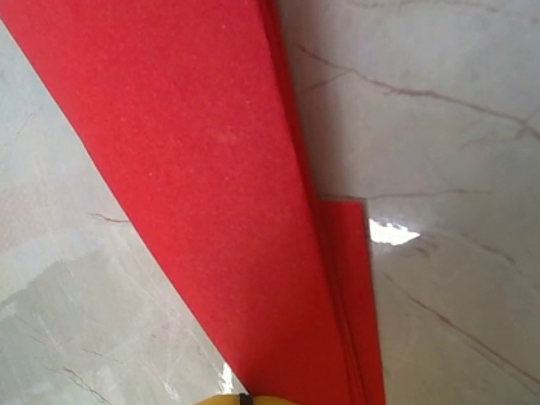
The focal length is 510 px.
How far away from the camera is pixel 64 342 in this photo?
156mm

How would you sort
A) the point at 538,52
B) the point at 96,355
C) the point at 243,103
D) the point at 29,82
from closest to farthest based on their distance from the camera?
the point at 538,52 → the point at 243,103 → the point at 29,82 → the point at 96,355

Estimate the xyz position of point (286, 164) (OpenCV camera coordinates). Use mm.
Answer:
(2, -5, 67)

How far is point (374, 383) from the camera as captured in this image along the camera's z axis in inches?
2.79

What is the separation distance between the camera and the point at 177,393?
0.11m

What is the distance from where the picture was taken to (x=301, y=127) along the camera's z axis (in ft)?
0.22

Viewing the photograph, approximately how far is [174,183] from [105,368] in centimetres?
7.9

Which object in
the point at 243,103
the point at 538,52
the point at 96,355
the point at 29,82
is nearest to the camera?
the point at 538,52

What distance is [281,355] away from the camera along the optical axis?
80mm

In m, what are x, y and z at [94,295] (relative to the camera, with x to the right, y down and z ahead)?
(-0.046, 0.024, 0.129)

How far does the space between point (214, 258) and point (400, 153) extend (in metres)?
0.04

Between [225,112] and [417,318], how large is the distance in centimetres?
3.7

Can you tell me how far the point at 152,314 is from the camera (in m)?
0.11

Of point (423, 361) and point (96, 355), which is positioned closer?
point (423, 361)

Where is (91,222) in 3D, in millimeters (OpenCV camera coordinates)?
(-42, 5, 117)

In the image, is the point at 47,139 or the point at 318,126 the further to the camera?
the point at 47,139

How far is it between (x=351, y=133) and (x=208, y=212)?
2.8cm

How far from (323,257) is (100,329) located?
87 millimetres

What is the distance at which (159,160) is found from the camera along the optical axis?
85 mm

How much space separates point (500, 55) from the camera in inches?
1.93

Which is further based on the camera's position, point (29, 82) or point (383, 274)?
point (29, 82)

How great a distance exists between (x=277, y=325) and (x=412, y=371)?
0.83 inches

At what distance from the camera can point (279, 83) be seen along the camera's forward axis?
0.211 feet
